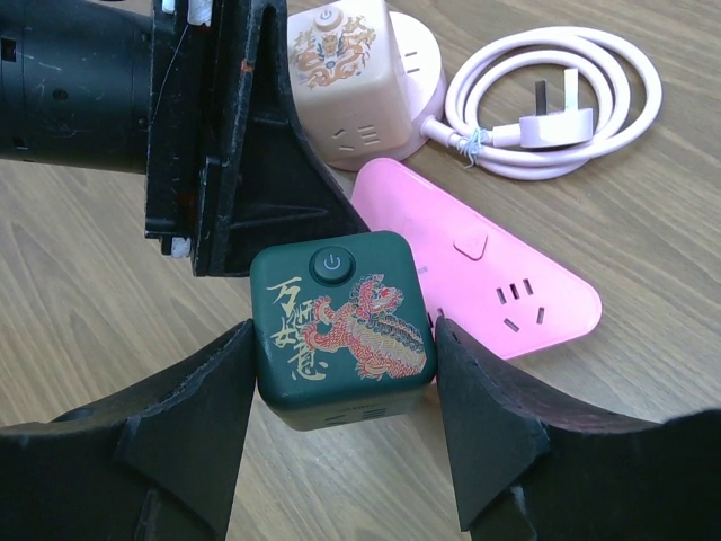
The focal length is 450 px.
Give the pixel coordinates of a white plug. (559, 130)
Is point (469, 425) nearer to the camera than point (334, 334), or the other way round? point (469, 425)
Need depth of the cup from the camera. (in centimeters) No cup in this image.
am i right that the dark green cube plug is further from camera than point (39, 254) No.
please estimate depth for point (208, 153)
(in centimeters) 15.0
